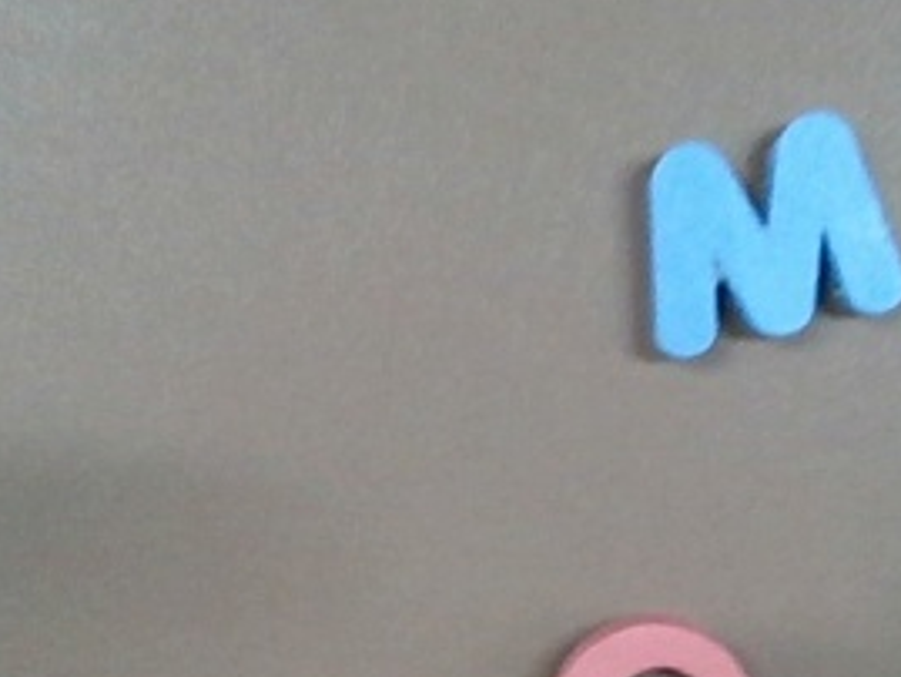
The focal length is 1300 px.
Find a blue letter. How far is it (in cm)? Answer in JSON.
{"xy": [772, 239], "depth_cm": 19.5}
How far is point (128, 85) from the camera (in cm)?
20.1
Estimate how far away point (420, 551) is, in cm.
20.9
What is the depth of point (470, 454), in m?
0.21
